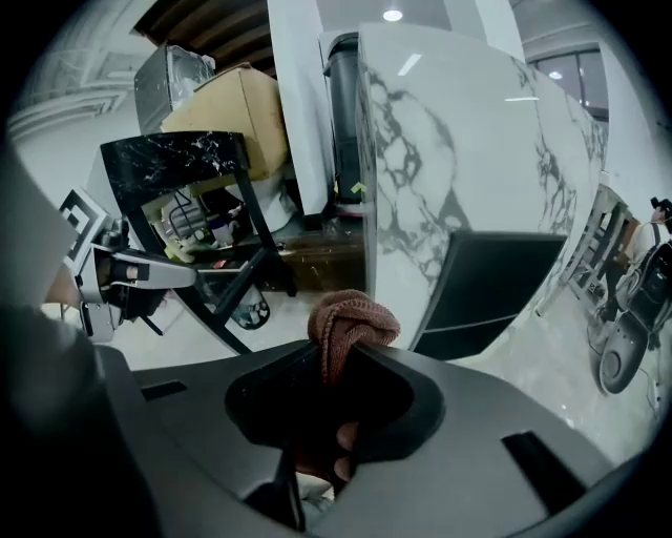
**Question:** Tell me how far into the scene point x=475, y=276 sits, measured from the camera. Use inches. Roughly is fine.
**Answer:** 7

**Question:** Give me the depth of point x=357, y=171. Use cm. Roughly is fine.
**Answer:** 77

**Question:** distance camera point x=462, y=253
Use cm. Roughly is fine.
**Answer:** 17

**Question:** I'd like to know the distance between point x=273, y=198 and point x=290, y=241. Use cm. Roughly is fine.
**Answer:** 36

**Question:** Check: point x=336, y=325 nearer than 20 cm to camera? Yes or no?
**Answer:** yes

